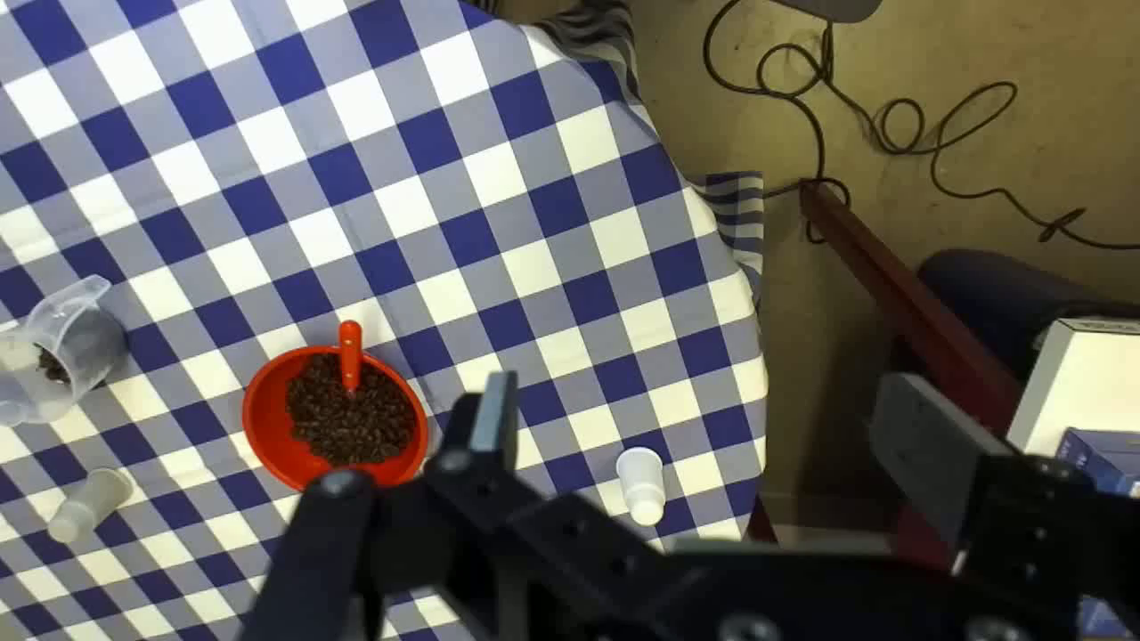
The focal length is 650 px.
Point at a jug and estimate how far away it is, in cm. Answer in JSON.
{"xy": [76, 338], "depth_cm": 54.5}
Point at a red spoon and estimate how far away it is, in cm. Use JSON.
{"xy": [349, 351], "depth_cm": 51.5}
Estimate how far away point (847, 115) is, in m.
1.166
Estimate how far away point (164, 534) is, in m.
0.702
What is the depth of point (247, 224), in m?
0.560
